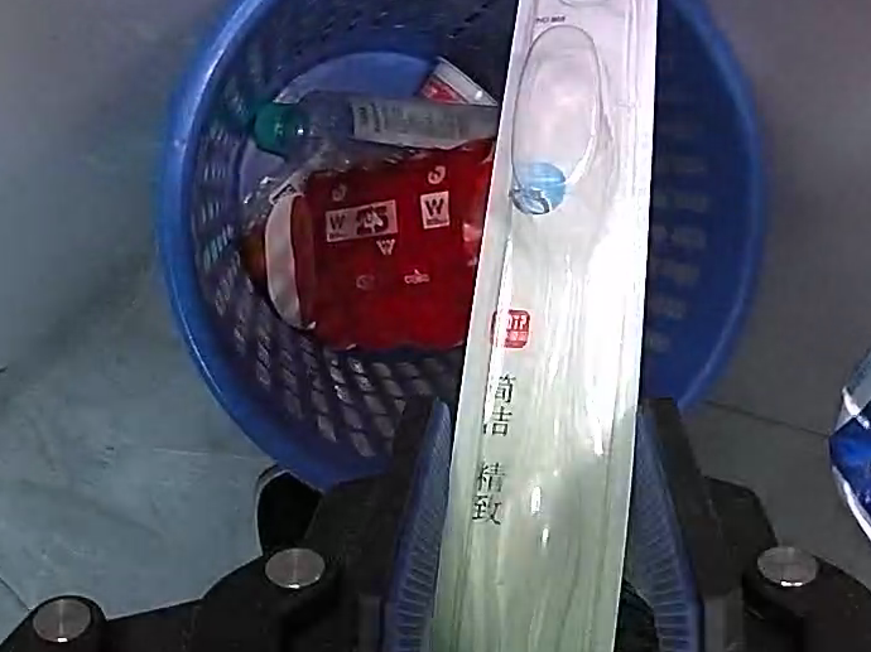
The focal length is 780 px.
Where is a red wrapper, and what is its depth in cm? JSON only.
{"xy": [381, 249], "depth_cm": 40.9}
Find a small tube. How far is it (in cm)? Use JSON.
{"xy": [395, 119], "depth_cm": 47.8}
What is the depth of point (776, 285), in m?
0.423
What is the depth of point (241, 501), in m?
0.770
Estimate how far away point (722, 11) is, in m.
0.315
